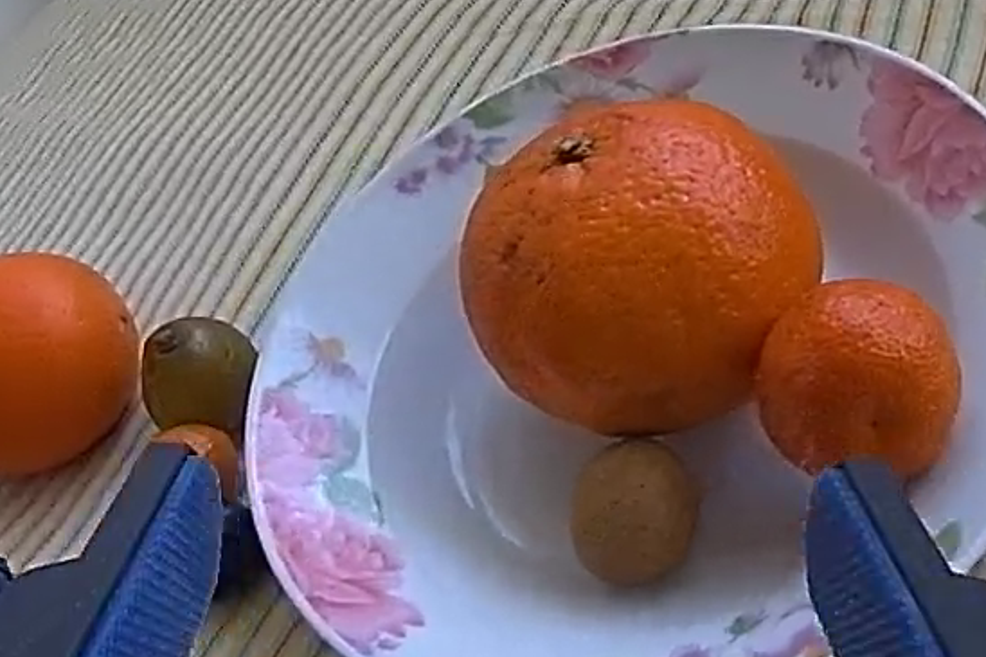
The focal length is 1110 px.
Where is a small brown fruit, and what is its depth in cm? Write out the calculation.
Position in the image: (634, 510)
Edge pixels: (571, 513), (699, 513)
Size in pixels = 699 − 571 = 128 px
Actual size ≈ 2.5 cm
Depth = focal length × actual size ÷ size in pixels = 1110 × 2.5 ÷ 128 = 21.7 cm
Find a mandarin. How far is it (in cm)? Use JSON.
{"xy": [859, 378], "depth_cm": 17.7}
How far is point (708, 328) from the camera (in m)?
0.199
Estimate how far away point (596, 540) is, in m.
0.205
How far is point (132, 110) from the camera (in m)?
0.438
